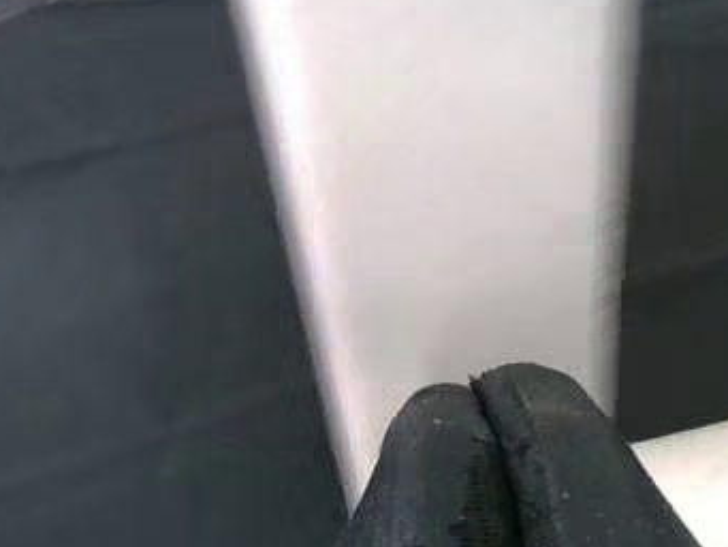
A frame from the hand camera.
Input: Along the viewing direction, how far away is the spot at pixel (92, 518), in inches?
Output: I'd estimate 9.6 inches.
Input: What's the camera depth reading for the spot at pixel (54, 387), in inches?
Output: It's about 11.5 inches away.
Input: The spot at pixel (402, 447) is how far from the camera, in inches?
Output: About 3.0 inches.
Input: Is the spot at pixel (220, 479) farther from the camera than the spot at pixel (129, 340)?
Output: no
Input: Judge whether the spot at pixel (571, 458) lies more than 4 inches away from the camera.
Output: no
